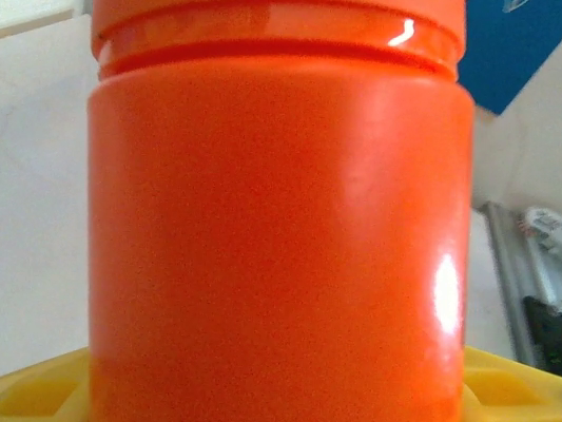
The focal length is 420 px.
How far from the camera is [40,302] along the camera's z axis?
0.954 ft

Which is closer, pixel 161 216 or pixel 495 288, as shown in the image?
pixel 161 216

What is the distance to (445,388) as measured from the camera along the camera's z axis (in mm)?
58

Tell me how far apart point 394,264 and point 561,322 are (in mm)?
574

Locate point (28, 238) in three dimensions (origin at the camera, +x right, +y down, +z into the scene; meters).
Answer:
(-0.202, 0.022, 0.322)

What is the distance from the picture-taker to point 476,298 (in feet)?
1.623

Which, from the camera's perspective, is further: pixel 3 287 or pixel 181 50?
pixel 3 287

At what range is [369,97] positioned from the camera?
0.158 ft

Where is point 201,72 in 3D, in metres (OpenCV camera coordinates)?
(-0.009, -0.016, 0.047)

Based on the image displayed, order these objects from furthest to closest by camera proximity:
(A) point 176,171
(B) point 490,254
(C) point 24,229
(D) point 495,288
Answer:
(B) point 490,254 > (D) point 495,288 > (C) point 24,229 > (A) point 176,171

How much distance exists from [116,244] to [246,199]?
1.9 cm

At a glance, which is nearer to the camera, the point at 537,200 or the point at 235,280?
the point at 235,280

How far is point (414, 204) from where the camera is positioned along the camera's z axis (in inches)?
2.05

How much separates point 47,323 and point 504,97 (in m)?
0.632

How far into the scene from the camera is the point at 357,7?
0.049 metres

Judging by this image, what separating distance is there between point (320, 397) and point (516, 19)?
0.647 meters

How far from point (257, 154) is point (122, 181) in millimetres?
19

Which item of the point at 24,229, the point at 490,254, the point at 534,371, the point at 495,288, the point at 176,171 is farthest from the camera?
the point at 490,254

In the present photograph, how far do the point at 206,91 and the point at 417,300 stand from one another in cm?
3.6

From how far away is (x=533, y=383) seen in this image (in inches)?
2.68

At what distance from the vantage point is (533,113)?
1.993 ft

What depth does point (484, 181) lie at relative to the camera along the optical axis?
2.244ft

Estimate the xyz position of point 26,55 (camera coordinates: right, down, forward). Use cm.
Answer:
(-31.8, -19.5, 49.5)
